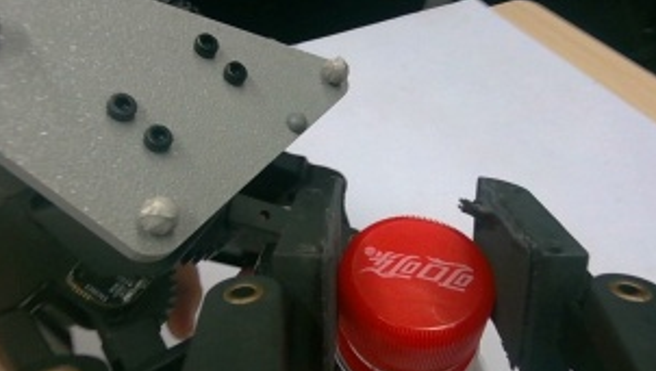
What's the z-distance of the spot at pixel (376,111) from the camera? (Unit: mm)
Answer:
Approx. 432 mm
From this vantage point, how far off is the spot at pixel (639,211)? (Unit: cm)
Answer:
Approx. 34.2 cm
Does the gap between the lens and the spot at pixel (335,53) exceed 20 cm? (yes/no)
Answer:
Yes
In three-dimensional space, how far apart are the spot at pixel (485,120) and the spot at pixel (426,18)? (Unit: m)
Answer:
Approx. 0.187 m
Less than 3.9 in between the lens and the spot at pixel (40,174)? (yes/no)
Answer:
Yes
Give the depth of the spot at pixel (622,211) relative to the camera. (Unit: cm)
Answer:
Approx. 34.2 cm
